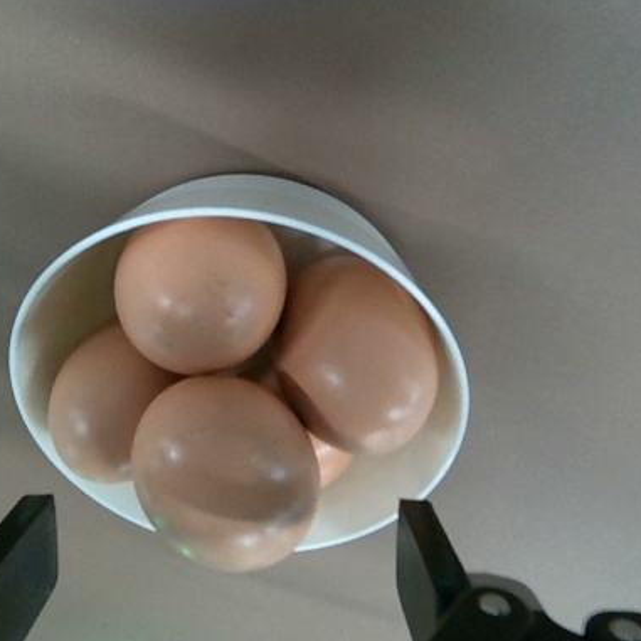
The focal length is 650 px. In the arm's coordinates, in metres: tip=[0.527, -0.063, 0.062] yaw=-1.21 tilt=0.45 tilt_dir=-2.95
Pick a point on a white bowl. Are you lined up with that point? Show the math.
White bowl: at (66, 303)
Spot straight below the gripper: (232, 518)
Error right in the image: about -0.048 m
Error up in the image: about 0.040 m
Image right, in the arm's axes = (cos(yaw), sin(yaw)) = (cos(-1.21), sin(-1.21)) = (0.353, -0.936)
Image up, in the arm's axes = (-sin(yaw), cos(yaw)) = (0.936, 0.353)
Move = error right * image right + error up * image up = -0.048 * (0.353, -0.936) + 0.040 * (0.936, 0.353) = (0.020, 0.059) m
Goal = tip + move = (0.527, -0.063) + (0.020, 0.059) = (0.547, -0.004) m
Distance to move = sqrt(0.020^2 + 0.059^2) = 0.062 m
Lined up (within 0.02 m)? 0.062 >= 0.02, so no
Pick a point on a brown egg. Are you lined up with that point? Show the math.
Brown egg: at (197, 280)
Spot straight below the gripper: (232, 518)
Error right in the image: about -0.007 m
Error up in the image: about 0.061 m
Image right, in the arm's axes = (cos(yaw), sin(yaw)) = (cos(-1.21), sin(-1.21)) = (0.353, -0.936)
Image up, in the arm's axes = (-sin(yaw), cos(yaw)) = (0.936, 0.353)
Move = error right * image right + error up * image up = -0.007 * (0.353, -0.936) + 0.061 * (0.936, 0.353) = (0.055, 0.028) m
Goal = tip + move = (0.527, -0.063) + (0.055, 0.028) = (0.582, -0.035) m
Distance to move = sqrt(0.055^2 + 0.028^2) = 0.062 m
Lined up (within 0.02 m)? 0.062 >= 0.02, so no
